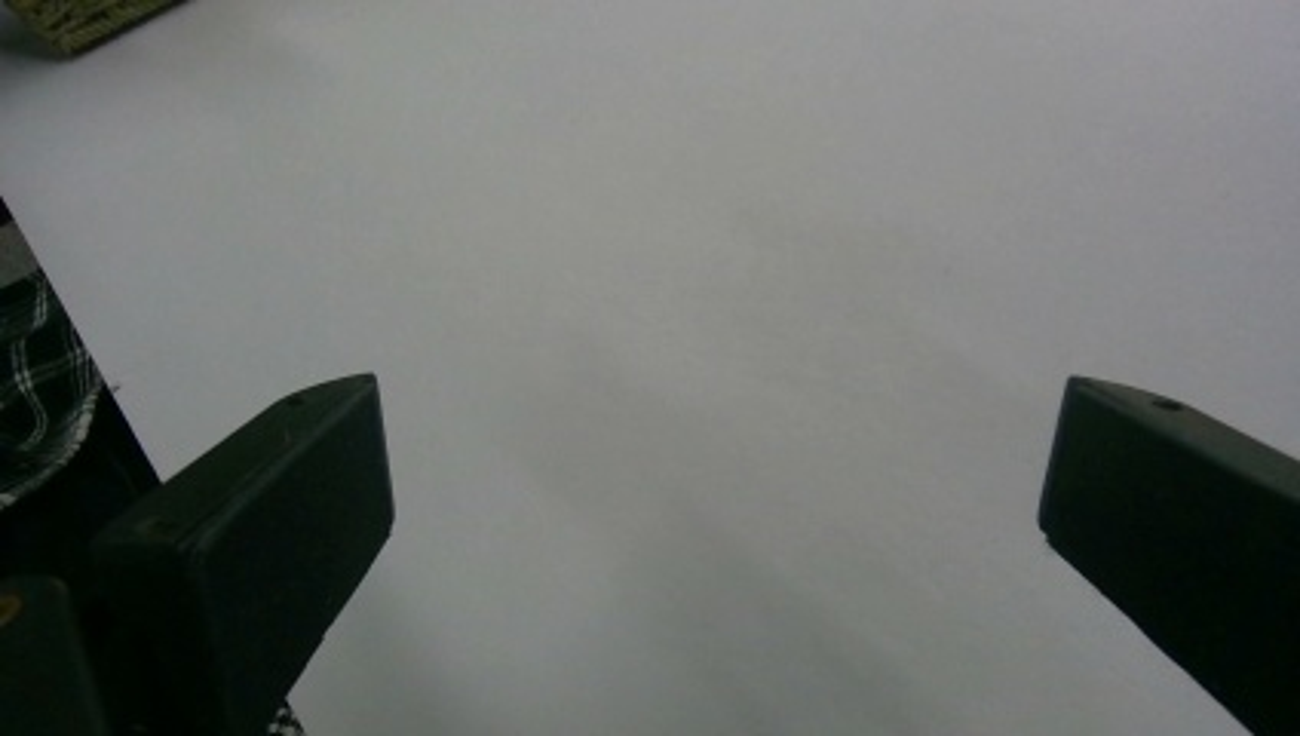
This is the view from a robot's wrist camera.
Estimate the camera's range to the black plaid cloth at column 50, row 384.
30.9 centimeters
